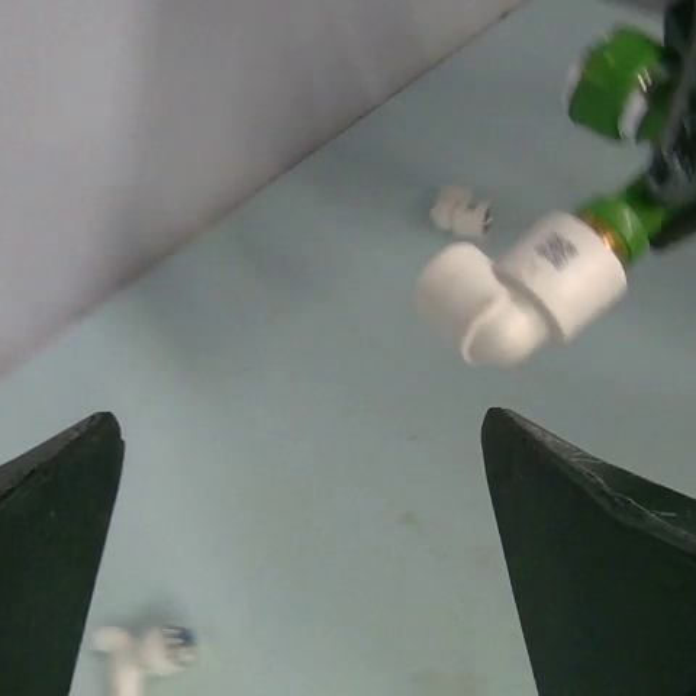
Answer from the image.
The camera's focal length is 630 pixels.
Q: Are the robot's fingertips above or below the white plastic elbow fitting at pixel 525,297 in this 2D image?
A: below
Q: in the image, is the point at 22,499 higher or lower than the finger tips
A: lower
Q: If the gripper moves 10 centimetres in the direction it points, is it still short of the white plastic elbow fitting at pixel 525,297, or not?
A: no
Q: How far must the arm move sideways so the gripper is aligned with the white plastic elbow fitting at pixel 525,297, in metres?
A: right 0.075 metres
